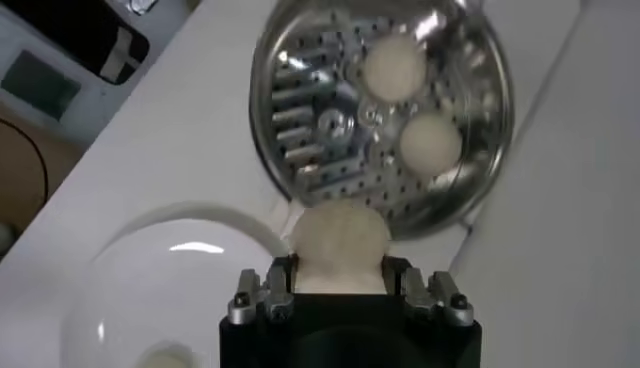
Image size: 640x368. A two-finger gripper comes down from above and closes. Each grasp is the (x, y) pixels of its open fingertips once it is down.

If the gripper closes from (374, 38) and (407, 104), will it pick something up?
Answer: Yes

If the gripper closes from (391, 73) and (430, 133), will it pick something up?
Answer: No

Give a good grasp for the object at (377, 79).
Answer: [[369, 40], [413, 100]]

